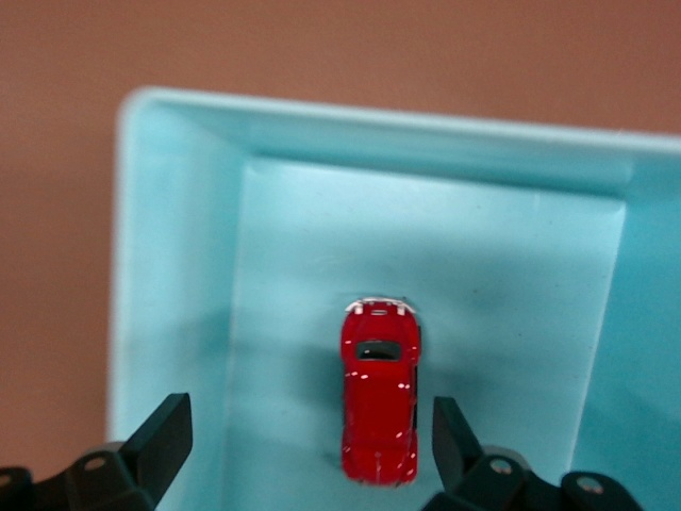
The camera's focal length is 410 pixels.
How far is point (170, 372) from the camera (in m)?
0.203
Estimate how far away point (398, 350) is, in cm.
22.1
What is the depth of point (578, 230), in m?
0.232
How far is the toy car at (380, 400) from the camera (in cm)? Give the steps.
Real size: about 10.5 cm
Edges: (380, 298), (380, 484)
Size in the image = 484 - 298 = 186 px
Distance from the camera = focal length * real size / size in the image = 410 * 10.5 / 186 = 23.1 cm
